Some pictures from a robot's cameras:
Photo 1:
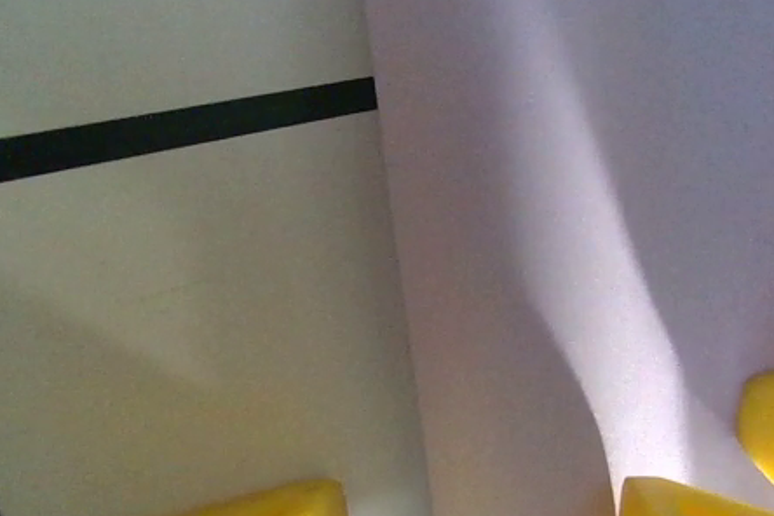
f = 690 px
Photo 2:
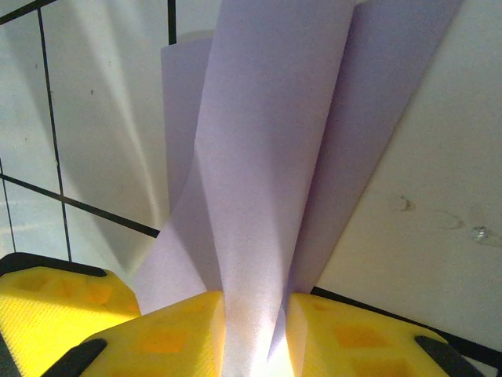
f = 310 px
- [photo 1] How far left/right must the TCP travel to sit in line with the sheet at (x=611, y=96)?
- Right: 0.019 metres
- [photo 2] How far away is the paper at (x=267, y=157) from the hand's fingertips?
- 0.045 metres
